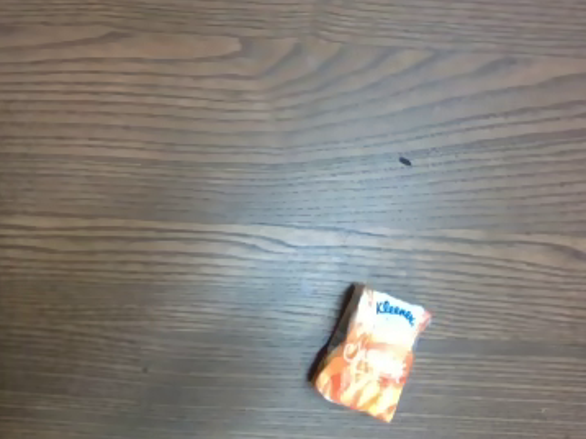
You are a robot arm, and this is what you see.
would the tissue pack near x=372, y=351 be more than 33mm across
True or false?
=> true
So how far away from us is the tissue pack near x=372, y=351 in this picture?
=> 32.3cm
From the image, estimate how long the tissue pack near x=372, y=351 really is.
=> 7.4cm
